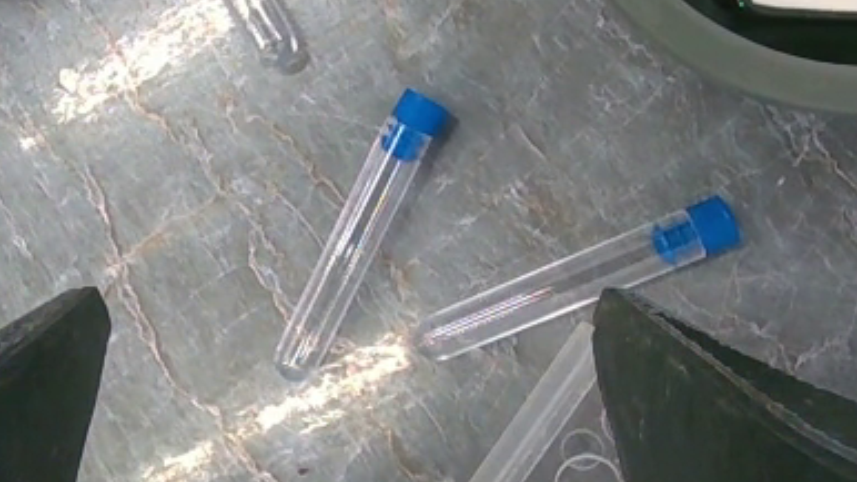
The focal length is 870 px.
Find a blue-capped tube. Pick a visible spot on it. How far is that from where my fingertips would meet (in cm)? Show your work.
Where the fingertips would meet: pixel (346, 319), depth ~ 14.9 cm
Blue-capped tube: pixel (418, 118), depth ~ 22.2 cm
Ahead = object depth - fingertip depth = 22.2 - 14.9 = 7.3 cm
Right of the fingertips ~ 1.7 cm
Down from the fingertips ~ -4.1 cm
Straight-line distance = sqrt(ahead**2 + right**2 + down**2) = sqrt(7.3**2 + 1.7**2 + (-4.1)**2) = 8.5 cm
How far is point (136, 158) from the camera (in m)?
0.250
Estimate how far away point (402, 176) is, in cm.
23.1
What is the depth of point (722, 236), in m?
0.209
